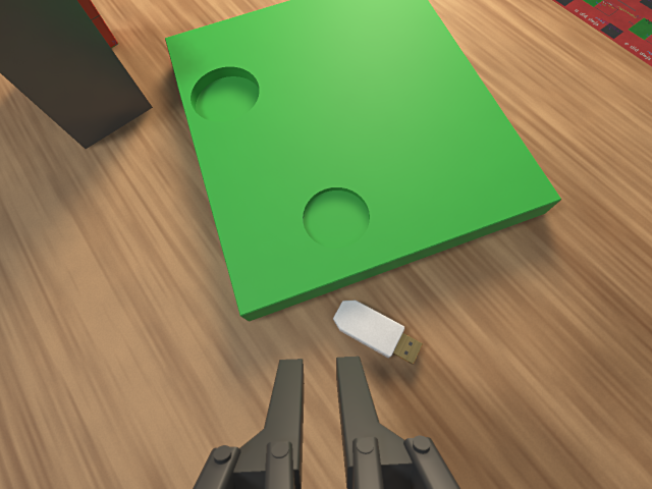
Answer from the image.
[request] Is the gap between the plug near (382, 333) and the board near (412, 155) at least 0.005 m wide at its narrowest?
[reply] yep
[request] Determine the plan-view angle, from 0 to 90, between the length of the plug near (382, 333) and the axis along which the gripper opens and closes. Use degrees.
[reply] 32 degrees
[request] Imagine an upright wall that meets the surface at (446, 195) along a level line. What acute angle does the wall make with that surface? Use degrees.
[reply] 90 degrees
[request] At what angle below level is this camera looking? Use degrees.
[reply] 69 degrees
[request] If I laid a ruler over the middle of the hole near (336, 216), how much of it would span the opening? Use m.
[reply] 0.038 m
